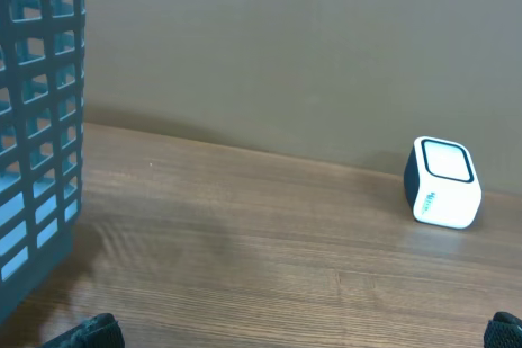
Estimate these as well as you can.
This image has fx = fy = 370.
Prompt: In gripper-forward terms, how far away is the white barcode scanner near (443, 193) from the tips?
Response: 0.378 metres

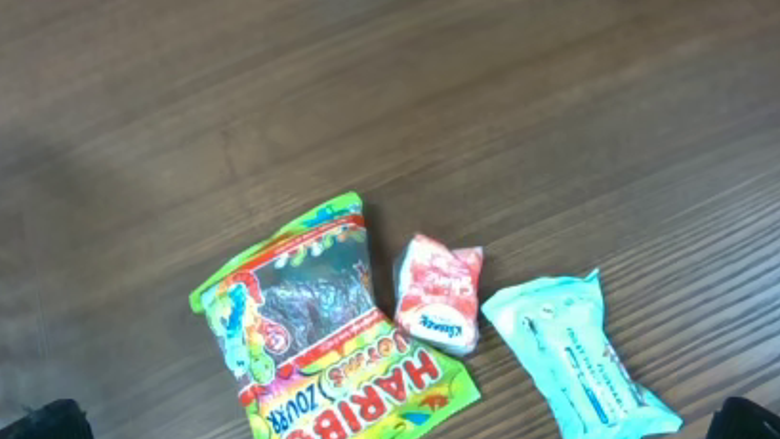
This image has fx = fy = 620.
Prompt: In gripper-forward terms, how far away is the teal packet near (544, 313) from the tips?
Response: 0.261 metres

